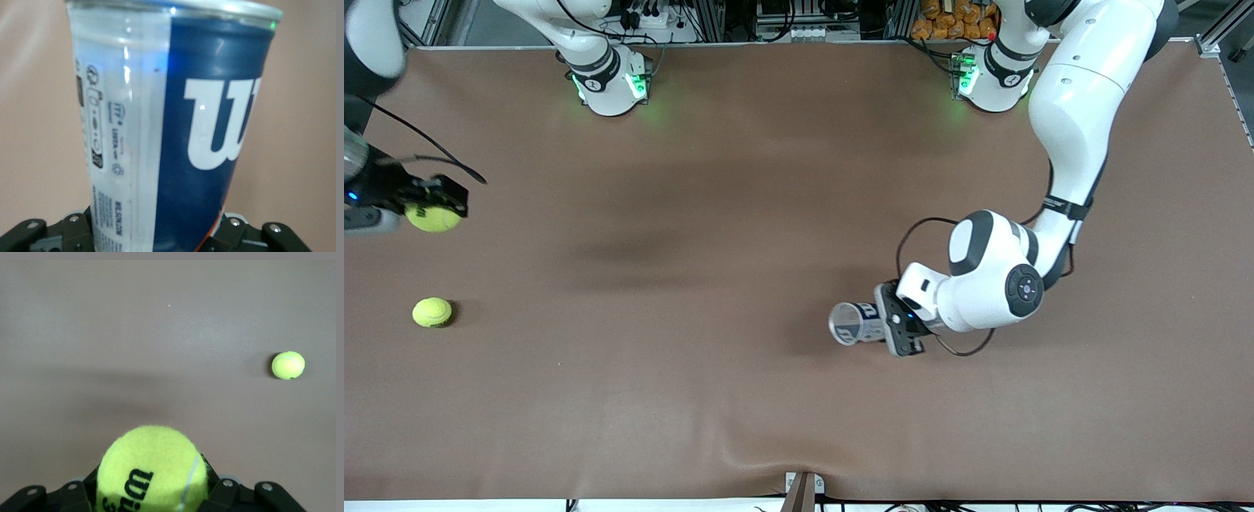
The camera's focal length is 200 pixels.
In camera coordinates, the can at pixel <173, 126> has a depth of 6.8 cm.
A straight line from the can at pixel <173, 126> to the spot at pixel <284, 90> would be 40.2 cm long.
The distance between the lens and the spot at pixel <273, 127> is 35.8 cm.
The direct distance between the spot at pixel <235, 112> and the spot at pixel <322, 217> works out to 36.4 cm.
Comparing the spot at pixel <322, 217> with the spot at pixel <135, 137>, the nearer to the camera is the spot at pixel <135, 137>.
